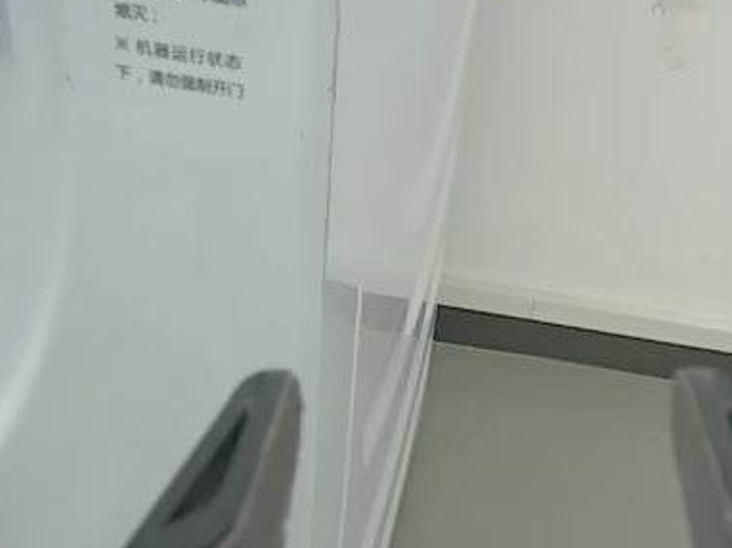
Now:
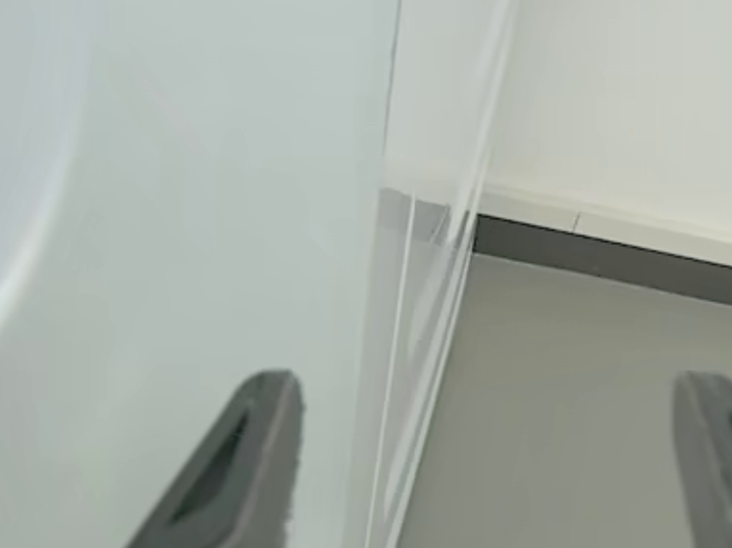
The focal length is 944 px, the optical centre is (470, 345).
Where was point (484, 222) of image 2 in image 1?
[442, 312]
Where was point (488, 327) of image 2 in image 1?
[451, 416]
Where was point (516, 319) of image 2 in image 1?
[479, 406]
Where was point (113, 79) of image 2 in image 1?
[91, 250]
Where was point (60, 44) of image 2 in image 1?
[44, 219]
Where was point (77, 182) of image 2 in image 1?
[60, 334]
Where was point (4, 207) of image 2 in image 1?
out of view
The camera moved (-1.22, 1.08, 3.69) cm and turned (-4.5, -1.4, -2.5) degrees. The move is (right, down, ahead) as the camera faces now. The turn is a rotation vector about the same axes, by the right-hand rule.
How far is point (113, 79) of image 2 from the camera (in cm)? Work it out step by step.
In image 1: (91, 250)
Lens distortion: small
With the camera's turn undone = (91, 250) rotated by (4.5, 1.4, 2.5) degrees = (119, 160)
Parallax in y = 160 − 79 = 81 px
Pixels from centre = 160 − 345 = -185 px
Depth = (focal length × move down − pixels from centre × move ahead) ÷ parallax = (944 × 1.08 − (-185) × 3.69) ÷ 81 = (1019.52 − (-682.65)) ÷ 81 = 1702.17 ÷ 81 = 21.0 cm
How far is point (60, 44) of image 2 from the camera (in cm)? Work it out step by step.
In image 1: (44, 219)
Lens distortion: small
With the camera's turn undone = (44, 219) rotated by (4.5, 1.4, 2.5) degrees = (73, 126)
Parallax in y = 126 − 44 = 82 px
Pixels from centre = 126 − 345 = -219 px
Depth = (focal length × move down − pixels from centre × move ahead) ÷ parallax = (944 × 1.08 − (-219) × 3.69) ÷ 82 = (1019.52 − (-808.11)) ÷ 82 = 1827.63 ÷ 82 = 22.3 cm
